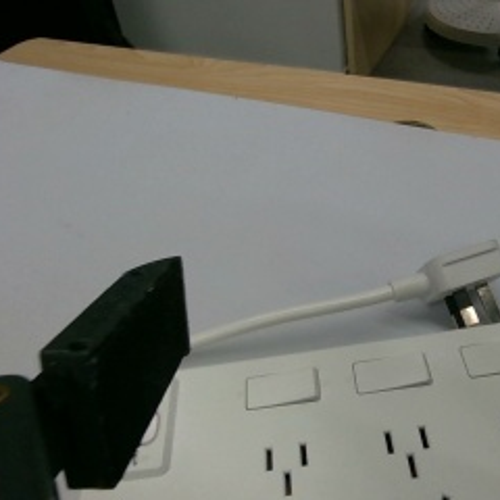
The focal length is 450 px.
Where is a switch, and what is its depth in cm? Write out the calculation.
Location: (401, 371)
Edge pixels: (357, 378), (427, 368)
Span in the image = √((427 − 357)² + (378 − 368)²) = 71 px
True span ≈ 2.8 cm
Depth = focal length × true span ÷ span in the image = 450 × 2.8 ÷ 71 = 17.7 cm
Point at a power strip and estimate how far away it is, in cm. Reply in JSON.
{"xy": [430, 417], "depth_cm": 16.7}
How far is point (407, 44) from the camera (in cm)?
175.0
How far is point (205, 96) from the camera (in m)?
0.40
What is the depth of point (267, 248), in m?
0.27
